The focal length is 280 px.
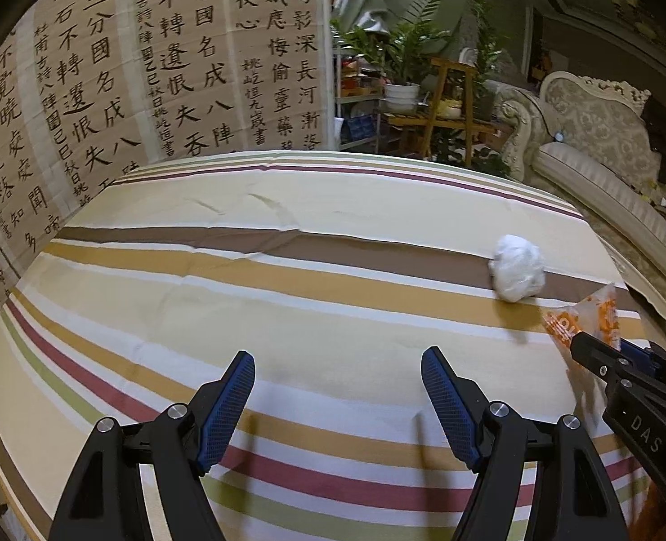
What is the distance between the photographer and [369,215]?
228 mm

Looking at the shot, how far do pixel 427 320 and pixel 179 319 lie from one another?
0.154 m

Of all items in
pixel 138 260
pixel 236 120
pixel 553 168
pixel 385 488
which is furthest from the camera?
pixel 553 168

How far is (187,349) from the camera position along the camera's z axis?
14.1 centimetres

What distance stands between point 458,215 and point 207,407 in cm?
23.7

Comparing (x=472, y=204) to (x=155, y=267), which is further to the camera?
(x=472, y=204)

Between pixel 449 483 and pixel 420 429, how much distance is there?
32 millimetres

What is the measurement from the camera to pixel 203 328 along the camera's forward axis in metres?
0.152

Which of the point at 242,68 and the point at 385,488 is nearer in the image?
the point at 385,488

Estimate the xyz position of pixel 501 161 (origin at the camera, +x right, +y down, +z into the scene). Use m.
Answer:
(0.870, -0.581, 1.164)

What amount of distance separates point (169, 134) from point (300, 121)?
1.445ft

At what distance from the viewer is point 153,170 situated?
0.368 metres

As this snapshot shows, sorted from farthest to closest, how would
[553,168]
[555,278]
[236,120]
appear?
[553,168] → [236,120] → [555,278]

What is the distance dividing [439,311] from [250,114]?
83.9 centimetres

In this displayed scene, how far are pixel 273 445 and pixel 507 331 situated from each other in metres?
0.147

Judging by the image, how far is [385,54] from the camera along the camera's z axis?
0.896 m

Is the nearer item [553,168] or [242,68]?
[242,68]

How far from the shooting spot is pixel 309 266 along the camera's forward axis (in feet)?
0.609

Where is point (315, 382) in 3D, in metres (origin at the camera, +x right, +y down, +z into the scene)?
(-0.009, 0.056, 0.129)

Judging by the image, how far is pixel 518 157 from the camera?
46.11 inches

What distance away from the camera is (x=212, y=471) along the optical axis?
0.309 feet

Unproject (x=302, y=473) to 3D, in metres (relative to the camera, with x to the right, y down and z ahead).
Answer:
(-0.014, 0.089, 0.096)

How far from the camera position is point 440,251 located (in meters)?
0.194
